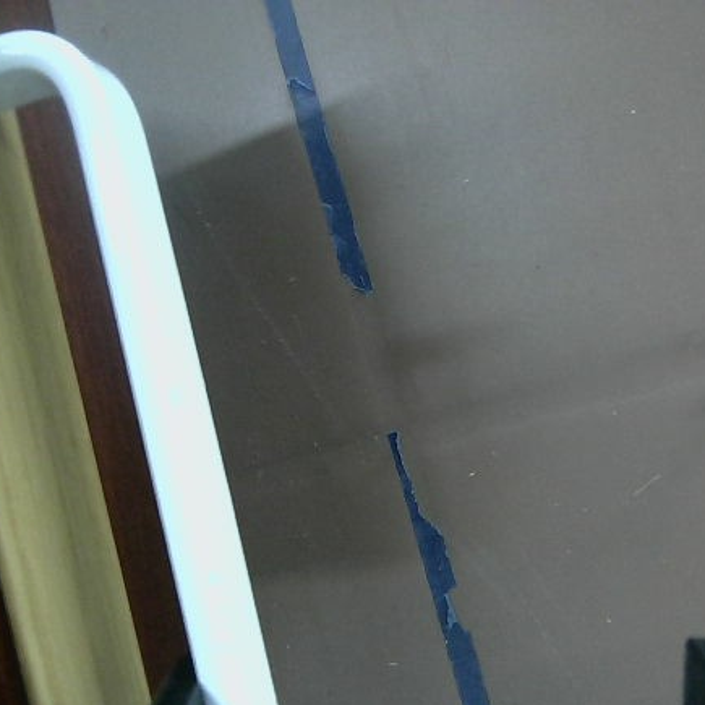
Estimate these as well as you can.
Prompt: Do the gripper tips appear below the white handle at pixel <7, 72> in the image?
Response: Yes.

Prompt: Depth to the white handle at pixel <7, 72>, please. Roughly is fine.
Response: It's roughly 0.15 m from the lens.

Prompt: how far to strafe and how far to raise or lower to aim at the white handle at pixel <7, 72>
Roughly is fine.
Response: Approximately 0.09 m left and 0.12 m up.

